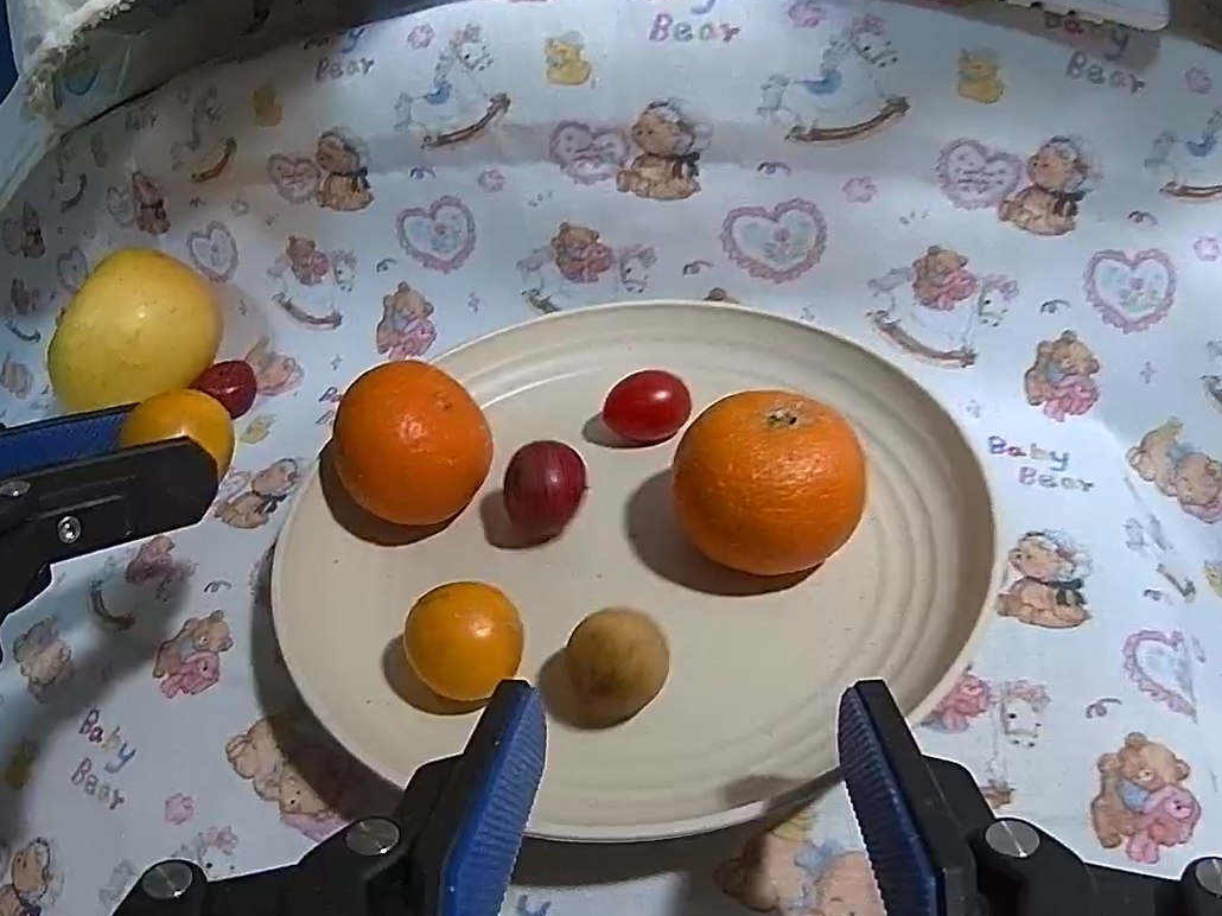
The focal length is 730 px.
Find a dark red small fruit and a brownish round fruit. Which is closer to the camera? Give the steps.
Dark red small fruit: pixel (546, 487), depth ≈ 19.0 cm
Brownish round fruit: pixel (617, 665), depth ≈ 15.2 cm
Compare the depths: 15.2 < 19.0
Closer to the camera: brownish round fruit
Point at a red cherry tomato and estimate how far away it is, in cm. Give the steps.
Position in the image: (647, 406)
Endpoints: (645, 369), (645, 446)
Apparent span = 446 - 369 = 77 px
Physical span ≈ 2.4 cm
Distance = focal length · physical span / apparent span = 730 · 2.4 / 77 = 22.8 cm
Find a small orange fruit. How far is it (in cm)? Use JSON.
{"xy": [463, 641], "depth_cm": 15.3}
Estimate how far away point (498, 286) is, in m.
0.272
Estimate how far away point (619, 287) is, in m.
0.264
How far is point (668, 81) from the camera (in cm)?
20.5
